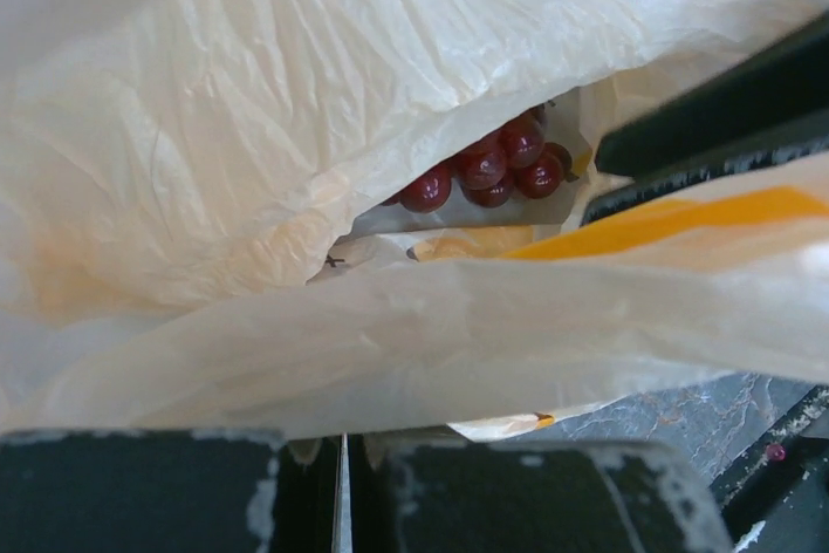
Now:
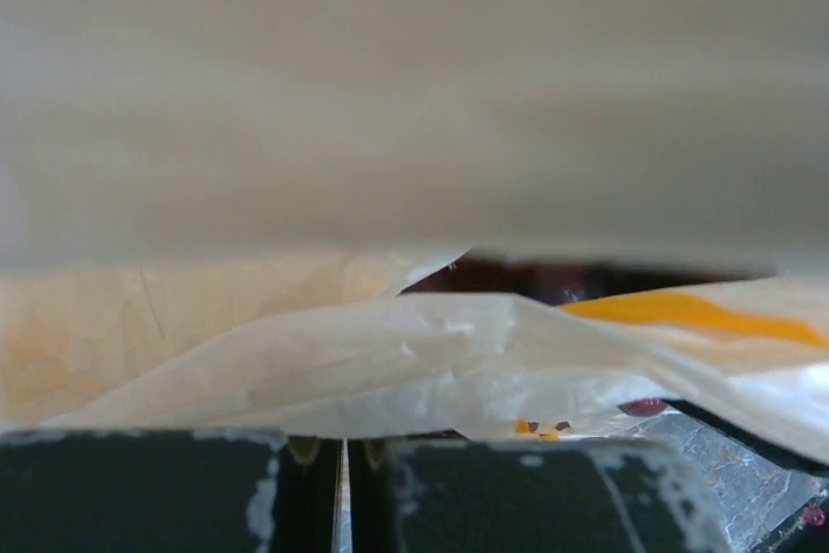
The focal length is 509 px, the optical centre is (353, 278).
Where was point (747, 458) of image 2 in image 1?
[705, 396]
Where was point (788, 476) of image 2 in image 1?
[744, 411]
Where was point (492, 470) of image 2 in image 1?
on the gripper
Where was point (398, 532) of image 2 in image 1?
on the gripper
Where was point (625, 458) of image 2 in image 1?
on the gripper
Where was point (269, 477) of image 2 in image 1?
on the gripper
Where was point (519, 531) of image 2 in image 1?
on the gripper
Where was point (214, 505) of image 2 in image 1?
on the gripper
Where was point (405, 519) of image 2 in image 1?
on the gripper
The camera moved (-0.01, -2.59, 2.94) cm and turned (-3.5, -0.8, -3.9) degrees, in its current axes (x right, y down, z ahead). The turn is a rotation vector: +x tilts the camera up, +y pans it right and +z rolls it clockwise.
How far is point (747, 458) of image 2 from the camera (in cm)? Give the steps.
Same point in image 1: (705, 396)
Lens distortion: small
Corrected for the turn = (705, 396) rotated by (3.5, 0.8, 3.9) degrees = (703, 388)
Parallax in y = 388 − 458 = -70 px
Pixels from centre = 388 − 278 = 110 px
Depth = (focal length × move down − pixels from centre × move ahead) ÷ parallax = (509 × (-2.59) − 110 × 2.94) ÷ (-70) = (-1318.31 − 323.4) ÷ (-70) = -1641.71 ÷ (-70) = 23.5 cm
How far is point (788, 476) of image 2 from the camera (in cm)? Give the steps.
Same point in image 1: (744, 411)
Lens distortion: small
Corrected for the turn = (744, 411) rotated by (3.5, 0.8, 3.9) degrees = (740, 406)
Parallax in y = 406 − 476 = -70 px
Pixels from centre = 406 − 278 = 128 px
Depth = (focal length × move down − pixels from centre × move ahead) ÷ parallax = (509 × (-2.59) − 128 × 2.94) ÷ (-70) = (-1318.31 − 376.32) ÷ (-70) = -1694.63 ÷ (-70) = 24.2 cm
